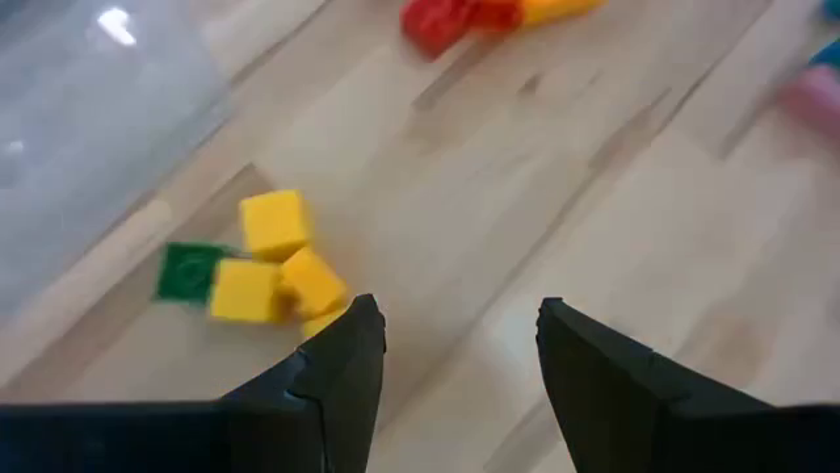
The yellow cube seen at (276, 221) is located 0.15 meters from the end effector's fingertips.
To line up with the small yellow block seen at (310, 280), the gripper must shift left.
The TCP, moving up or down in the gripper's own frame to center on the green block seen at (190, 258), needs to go 0.03 meters down.
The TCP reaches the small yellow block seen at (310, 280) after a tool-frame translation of 0.07 meters left, 0.04 meters down and 0.10 meters forward.
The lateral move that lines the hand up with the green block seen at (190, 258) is 0.13 meters left.
